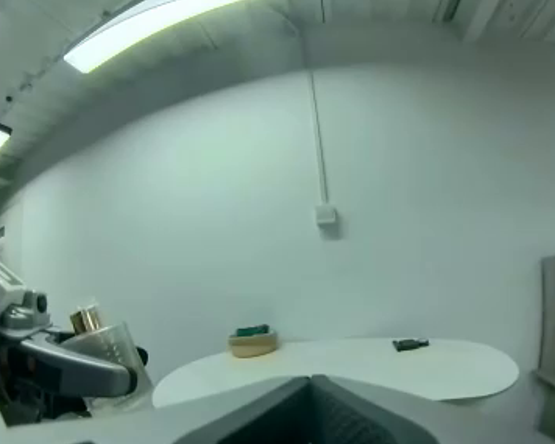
Operator: Work out how far the point at (287, 371) is from the camera's viewpoint. Measure in centimeters.
Robot: Depth: 71.4 centimetres.
Operator: What depth would a depth sensor at the camera report for the point at (220, 260), in centimeters?
Robot: Depth: 118.9 centimetres.
Operator: Does the point at (175, 329) or the point at (98, 265) sit farther from the camera?
Robot: The point at (98, 265) is more distant.
Operator: How far is it from the point at (98, 265) over to the point at (349, 299), in centimeters?
Robot: 163.2 centimetres
Operator: The point at (349, 299) — depth, in centimeters?
Robot: Estimated at 99.5 centimetres.
